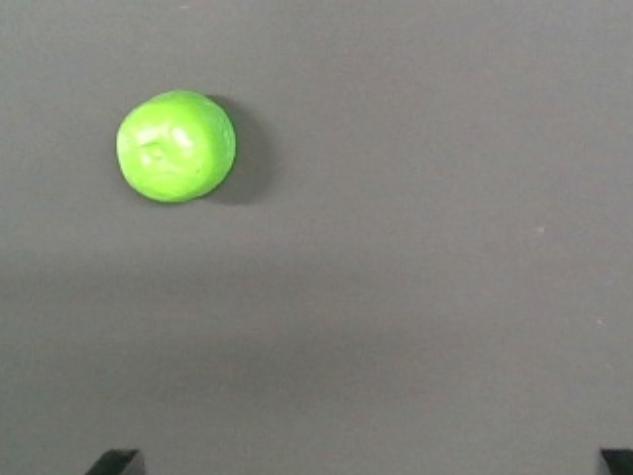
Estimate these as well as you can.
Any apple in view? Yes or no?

yes

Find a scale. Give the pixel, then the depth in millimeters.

I can't see the scale here.

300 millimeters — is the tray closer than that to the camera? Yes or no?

I can't spot any tray.

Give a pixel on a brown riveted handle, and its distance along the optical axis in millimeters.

I don't see any brown riveted handle in this image.

